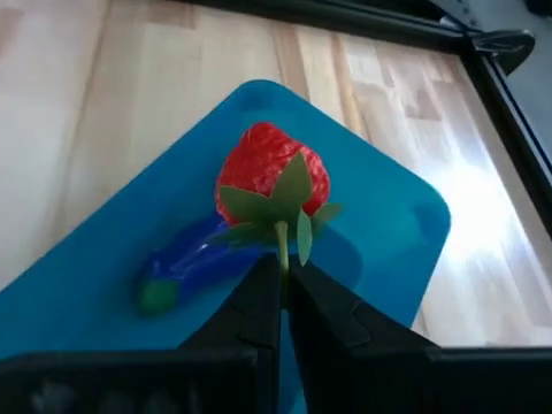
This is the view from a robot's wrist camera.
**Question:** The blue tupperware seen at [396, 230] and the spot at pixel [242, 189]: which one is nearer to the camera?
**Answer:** spot at pixel [242, 189]

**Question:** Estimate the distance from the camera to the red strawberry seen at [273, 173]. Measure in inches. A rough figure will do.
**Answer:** 4

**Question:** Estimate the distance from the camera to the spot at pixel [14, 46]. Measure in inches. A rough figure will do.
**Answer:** 10

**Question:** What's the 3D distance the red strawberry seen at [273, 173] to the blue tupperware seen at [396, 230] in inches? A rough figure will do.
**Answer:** 5

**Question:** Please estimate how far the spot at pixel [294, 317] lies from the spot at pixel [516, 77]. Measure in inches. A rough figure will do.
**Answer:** 100

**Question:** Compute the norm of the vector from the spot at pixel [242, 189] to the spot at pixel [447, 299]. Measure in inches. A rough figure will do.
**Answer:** 7

